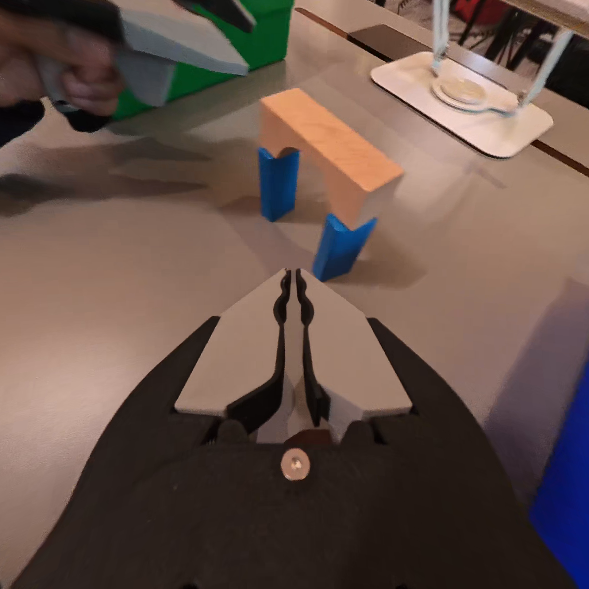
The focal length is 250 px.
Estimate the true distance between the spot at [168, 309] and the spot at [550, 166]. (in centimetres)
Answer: approximately 45.2 centimetres
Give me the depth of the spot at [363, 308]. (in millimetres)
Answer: approximately 191 millimetres
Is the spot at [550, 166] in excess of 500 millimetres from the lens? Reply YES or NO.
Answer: NO
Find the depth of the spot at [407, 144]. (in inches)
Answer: approximately 11.5 inches
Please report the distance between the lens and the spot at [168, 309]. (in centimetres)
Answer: approximately 17.6 centimetres
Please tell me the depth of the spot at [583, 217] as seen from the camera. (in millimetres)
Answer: approximately 264 millimetres
